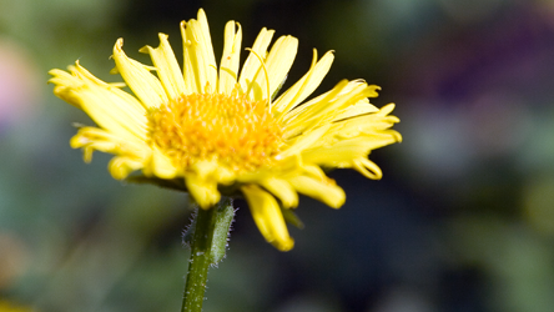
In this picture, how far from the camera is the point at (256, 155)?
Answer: 0.159 m
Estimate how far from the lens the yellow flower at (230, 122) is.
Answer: 0.164 m
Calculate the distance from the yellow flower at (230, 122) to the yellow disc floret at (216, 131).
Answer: 0.003 m
